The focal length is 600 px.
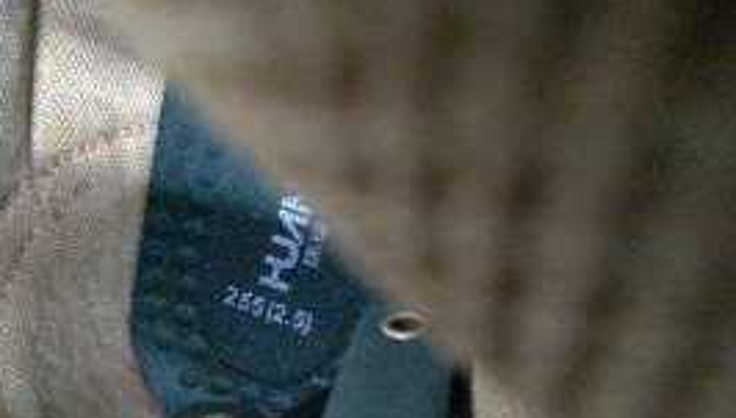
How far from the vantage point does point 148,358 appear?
142 millimetres

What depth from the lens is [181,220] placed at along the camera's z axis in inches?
5.36

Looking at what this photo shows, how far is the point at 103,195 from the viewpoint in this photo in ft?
0.448

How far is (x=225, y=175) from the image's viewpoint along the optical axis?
137 millimetres

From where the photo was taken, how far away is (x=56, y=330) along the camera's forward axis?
0.138 m

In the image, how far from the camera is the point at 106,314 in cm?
14.0

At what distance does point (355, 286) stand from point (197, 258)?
35 mm

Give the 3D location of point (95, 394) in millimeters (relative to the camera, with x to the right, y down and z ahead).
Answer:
(-59, 40, 140)

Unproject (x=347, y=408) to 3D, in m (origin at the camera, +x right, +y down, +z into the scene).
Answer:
(-0.002, 0.023, 0.072)

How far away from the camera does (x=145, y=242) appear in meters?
0.138

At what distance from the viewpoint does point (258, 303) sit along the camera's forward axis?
138 millimetres

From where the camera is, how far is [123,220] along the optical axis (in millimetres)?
137

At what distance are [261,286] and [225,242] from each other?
1.2 centimetres

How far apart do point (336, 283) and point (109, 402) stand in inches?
2.19

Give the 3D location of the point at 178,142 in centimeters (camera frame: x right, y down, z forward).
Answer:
(-3.9, -1.4, 13.2)

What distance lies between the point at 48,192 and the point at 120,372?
0.139 ft

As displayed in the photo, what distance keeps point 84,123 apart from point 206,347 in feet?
0.180

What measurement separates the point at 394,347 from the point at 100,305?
0.275ft
